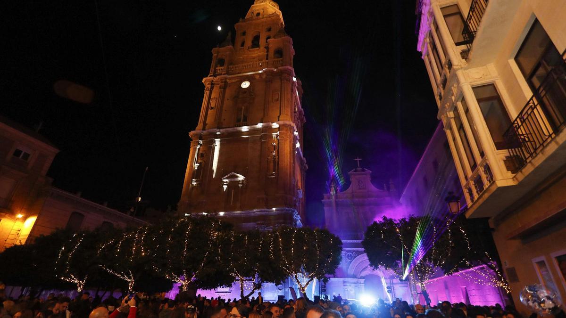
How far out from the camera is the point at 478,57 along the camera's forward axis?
31.2 ft

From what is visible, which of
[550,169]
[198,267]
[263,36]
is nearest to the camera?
[550,169]

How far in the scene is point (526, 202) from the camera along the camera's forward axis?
28.7 ft

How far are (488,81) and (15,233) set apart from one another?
34.9m

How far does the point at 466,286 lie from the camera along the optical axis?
60.2 ft

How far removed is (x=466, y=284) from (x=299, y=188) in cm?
2401

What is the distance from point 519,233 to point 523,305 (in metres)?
3.01

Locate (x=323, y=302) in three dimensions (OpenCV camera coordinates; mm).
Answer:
(1784, 6271, 12344)

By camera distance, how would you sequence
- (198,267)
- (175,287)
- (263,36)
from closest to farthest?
(198,267) → (175,287) → (263,36)

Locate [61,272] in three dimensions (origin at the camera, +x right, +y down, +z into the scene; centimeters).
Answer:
(-1656, 847, 2111)

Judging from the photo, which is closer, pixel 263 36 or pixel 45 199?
pixel 45 199

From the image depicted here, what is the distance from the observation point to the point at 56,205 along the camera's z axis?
27.3 metres

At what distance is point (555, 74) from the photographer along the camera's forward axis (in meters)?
6.59

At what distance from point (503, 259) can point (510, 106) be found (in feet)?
20.1

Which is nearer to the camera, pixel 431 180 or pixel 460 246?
pixel 460 246

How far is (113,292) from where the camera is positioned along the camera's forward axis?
89.8ft

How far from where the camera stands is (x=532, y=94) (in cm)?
771

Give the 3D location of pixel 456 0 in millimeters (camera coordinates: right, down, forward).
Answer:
(6981, -6384, 11336)

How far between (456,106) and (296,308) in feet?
30.1

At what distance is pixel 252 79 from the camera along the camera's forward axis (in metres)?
42.5

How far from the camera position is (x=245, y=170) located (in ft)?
118

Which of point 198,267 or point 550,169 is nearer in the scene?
point 550,169

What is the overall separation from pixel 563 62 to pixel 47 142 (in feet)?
124
